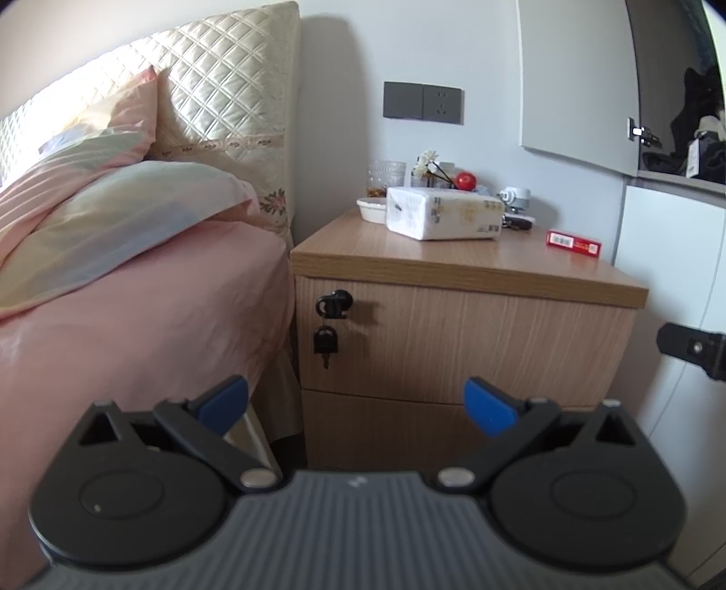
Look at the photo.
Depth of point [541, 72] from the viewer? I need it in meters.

Maybe 0.547m.

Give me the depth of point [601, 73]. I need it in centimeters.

Roughly 50.7cm.

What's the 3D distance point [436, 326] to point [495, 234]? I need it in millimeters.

roughly 179mm

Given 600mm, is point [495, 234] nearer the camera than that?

yes

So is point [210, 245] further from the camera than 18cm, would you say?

yes

